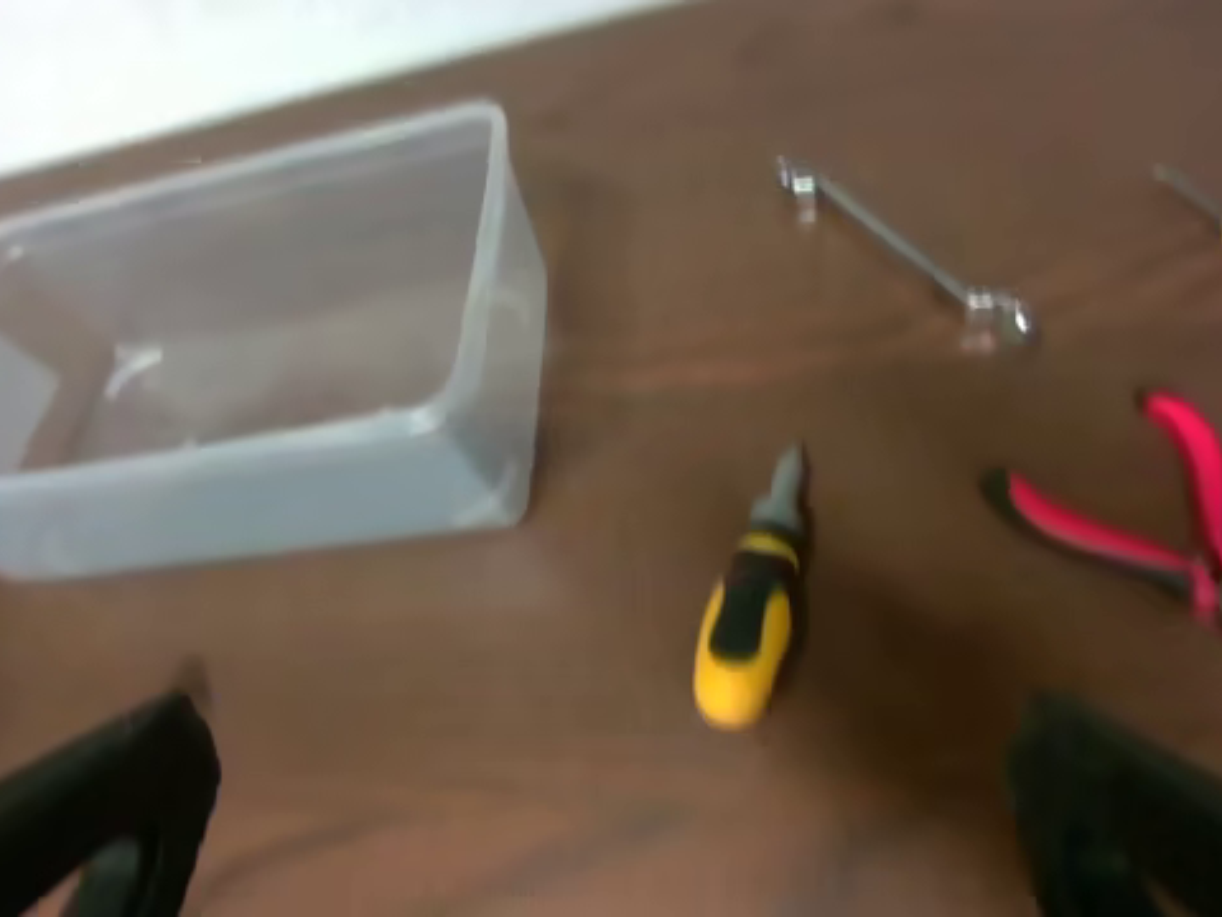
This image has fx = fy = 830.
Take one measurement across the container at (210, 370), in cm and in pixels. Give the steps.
Physical size ≈ 19.2 cm
Edge pixels: (150, 183), (196, 562)
Size in pixels = sqrt((196 - 150)^2 + (562 - 183)^2) = 382 px
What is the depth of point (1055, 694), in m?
0.272
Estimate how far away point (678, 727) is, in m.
0.299
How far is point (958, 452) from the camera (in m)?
0.329
